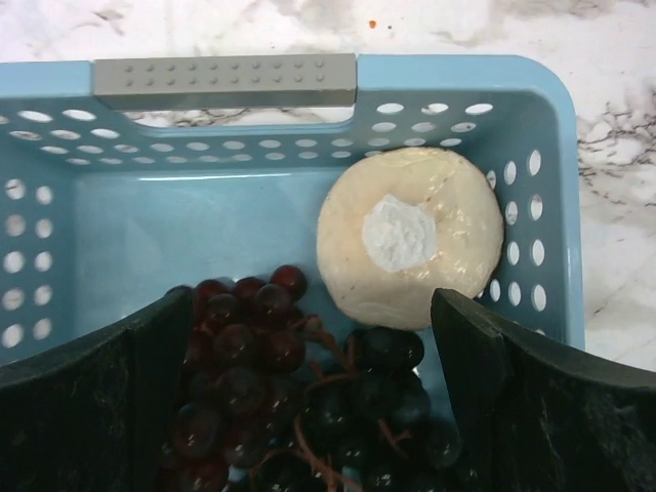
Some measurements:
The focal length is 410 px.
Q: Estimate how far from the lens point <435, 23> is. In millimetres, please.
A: About 206 mm from the camera.
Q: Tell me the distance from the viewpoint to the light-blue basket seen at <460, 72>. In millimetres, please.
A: Approximately 120 mm.
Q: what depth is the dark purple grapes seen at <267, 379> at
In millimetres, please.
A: That's 150 mm.
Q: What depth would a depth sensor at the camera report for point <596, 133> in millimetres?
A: Approximately 205 mm.
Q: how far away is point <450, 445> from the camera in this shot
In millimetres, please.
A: Close to 158 mm.
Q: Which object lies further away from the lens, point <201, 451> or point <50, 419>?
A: I think point <201, 451>.
